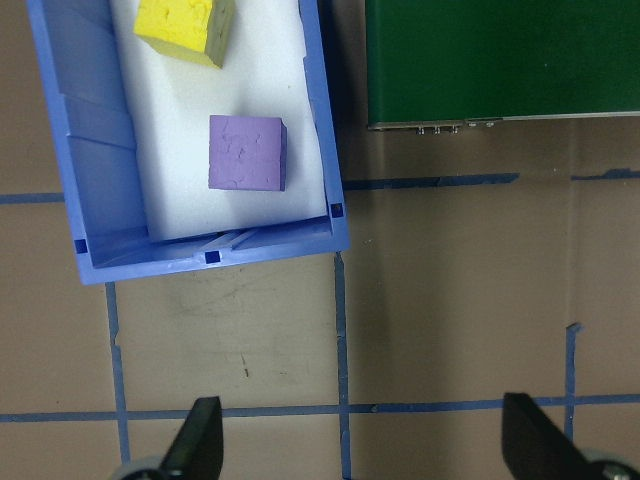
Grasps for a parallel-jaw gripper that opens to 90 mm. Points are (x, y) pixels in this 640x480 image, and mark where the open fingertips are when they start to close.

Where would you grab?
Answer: [[245, 106], [256, 206]]

